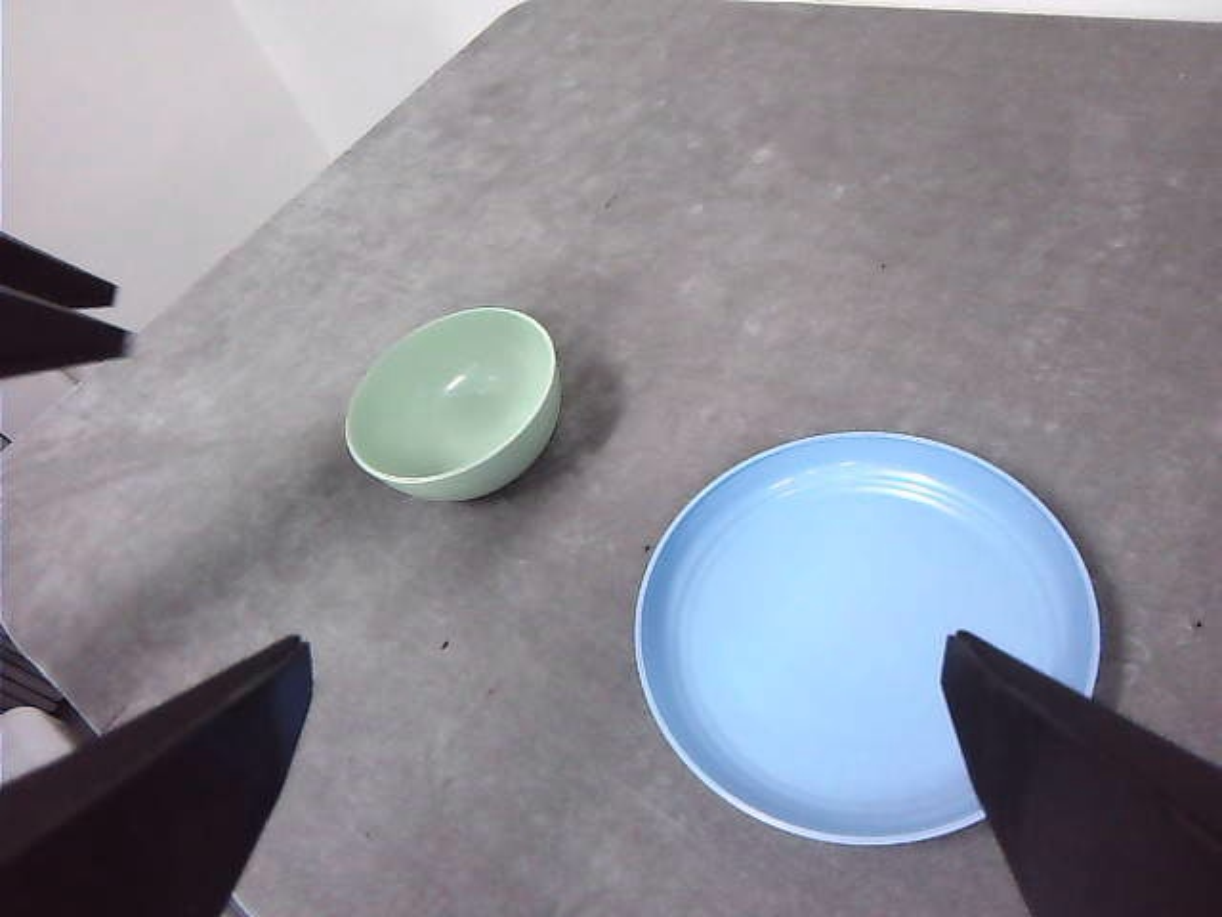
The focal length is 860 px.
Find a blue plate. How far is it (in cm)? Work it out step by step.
Position in the image: (869, 629)
Edge pixels: (719, 794), (1001, 472)
Size in pixels = sqrt((1001 - 719)**2 + (794 - 472)**2) = 428 px
True size ~ 20.1 cm
Depth = focal length * true size / size in pixels = 860 * 20.1 / 428 = 40.4 cm
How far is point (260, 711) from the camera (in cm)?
10.8
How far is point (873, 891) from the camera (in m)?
0.35
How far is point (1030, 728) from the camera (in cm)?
9.8
